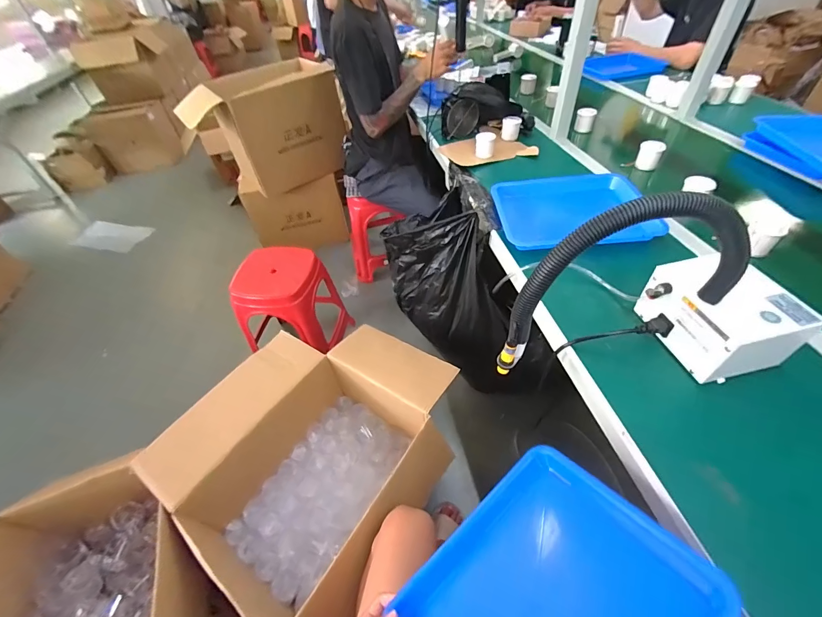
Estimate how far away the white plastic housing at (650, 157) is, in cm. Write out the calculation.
Endpoints: (655, 140), (645, 171)
True size ≈ 8.9 cm
Size in the image = √((655 − 645)² + (171 − 140)²) = 33 px
Focal length ≈ 350 px
Distance from the camera = focal length × true size ÷ size in the image = 350 × 8.9 ÷ 33 = 94.4 cm
